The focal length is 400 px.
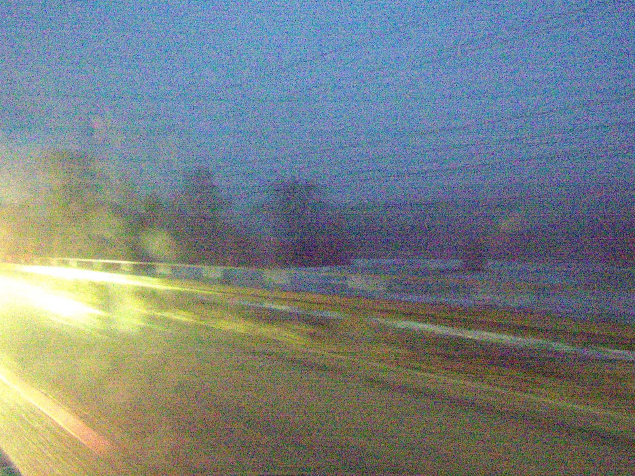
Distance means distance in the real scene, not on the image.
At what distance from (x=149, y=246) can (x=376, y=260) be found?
76.5m

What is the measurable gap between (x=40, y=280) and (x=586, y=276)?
20313 mm

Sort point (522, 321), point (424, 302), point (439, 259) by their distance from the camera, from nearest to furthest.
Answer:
1. point (439, 259)
2. point (522, 321)
3. point (424, 302)

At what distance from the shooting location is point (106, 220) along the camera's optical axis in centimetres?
6697

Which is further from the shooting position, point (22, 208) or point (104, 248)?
point (22, 208)

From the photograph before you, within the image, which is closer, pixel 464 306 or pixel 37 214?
pixel 464 306

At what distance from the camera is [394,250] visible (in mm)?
7565

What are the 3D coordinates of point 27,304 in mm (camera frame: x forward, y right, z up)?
(10272, -7901, -1765)

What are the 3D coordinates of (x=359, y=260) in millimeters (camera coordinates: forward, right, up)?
(8087, 850, -431)

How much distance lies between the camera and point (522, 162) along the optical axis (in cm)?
953

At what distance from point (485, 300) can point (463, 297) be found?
1735mm

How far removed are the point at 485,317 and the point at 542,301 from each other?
264 inches

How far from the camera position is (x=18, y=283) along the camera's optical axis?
16.2 m

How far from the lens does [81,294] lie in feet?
40.0

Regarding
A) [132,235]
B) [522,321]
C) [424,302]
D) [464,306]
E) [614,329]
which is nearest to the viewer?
[614,329]

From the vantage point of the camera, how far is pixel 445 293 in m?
27.9

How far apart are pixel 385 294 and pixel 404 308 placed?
4.98 m

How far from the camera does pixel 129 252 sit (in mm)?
67505

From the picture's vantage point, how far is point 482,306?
20.7 metres

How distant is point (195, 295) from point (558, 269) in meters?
8.19

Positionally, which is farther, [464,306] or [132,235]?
[132,235]

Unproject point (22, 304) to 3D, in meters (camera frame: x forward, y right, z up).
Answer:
(10.02, -7.86, -1.74)

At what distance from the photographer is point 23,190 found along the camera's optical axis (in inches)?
2837
